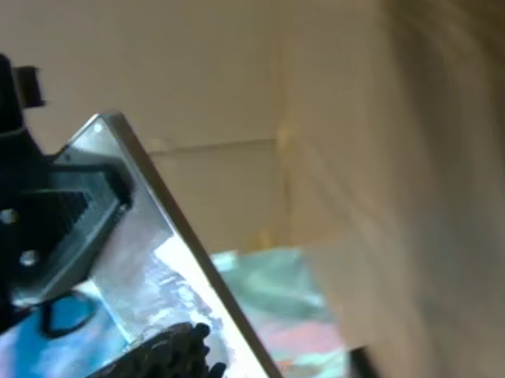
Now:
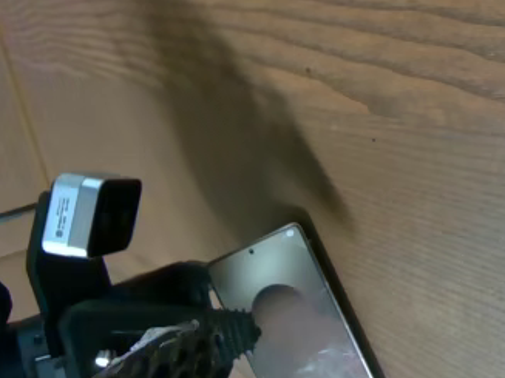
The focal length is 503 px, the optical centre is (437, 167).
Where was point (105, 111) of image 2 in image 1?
[350, 44]
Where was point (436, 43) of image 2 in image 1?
out of view
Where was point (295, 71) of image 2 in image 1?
out of view
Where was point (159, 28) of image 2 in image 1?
out of view
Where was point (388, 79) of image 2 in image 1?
out of view
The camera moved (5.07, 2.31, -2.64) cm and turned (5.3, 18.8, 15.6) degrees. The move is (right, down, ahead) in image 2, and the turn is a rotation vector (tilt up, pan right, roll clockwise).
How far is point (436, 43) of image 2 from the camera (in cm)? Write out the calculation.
Same point in image 1: out of view, so can't triangulate
Estimated depth ≈ 19.7 cm
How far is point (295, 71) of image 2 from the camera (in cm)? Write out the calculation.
Same point in image 1: out of view, so can't triangulate
Estimated depth ≈ 25.9 cm
